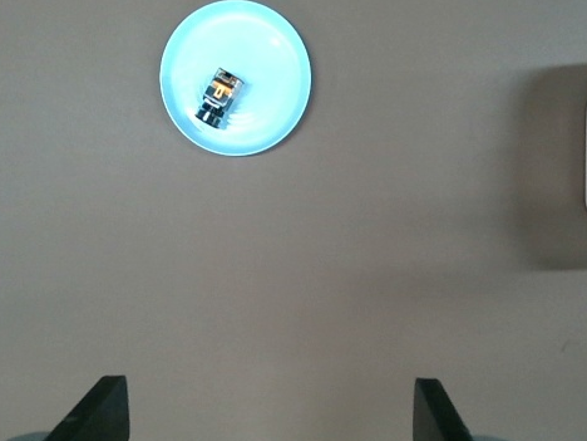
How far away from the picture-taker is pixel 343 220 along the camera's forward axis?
62.7 centimetres

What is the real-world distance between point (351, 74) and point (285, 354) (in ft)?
1.23

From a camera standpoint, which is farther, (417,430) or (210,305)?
(210,305)

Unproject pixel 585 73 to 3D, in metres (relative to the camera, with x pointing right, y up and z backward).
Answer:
(0.359, 0.181, -0.589)

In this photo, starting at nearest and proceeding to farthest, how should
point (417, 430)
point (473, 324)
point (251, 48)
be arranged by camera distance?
point (417, 430) → point (251, 48) → point (473, 324)

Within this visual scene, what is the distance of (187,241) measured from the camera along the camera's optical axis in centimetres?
63.9

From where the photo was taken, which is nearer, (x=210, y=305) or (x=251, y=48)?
(x=251, y=48)

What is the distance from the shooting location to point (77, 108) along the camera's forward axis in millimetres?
624

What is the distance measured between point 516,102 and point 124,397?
0.59 m

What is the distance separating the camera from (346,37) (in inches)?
23.52

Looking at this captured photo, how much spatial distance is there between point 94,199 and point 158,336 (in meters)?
0.20

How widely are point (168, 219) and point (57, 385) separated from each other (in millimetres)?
285

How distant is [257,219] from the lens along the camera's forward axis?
63.2cm

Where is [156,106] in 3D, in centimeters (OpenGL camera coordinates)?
(-17.4, 14.5, -61.9)

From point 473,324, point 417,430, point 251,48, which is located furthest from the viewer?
point 473,324

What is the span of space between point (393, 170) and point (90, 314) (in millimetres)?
446

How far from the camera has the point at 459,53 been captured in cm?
59.3

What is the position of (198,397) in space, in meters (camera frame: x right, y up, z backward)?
(-0.130, -0.243, -0.668)

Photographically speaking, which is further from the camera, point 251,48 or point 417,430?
point 251,48

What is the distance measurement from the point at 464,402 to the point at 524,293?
0.553 ft

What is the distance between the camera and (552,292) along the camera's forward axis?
2.053 ft

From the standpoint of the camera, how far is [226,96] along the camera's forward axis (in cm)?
57.8

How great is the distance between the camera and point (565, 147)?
601mm
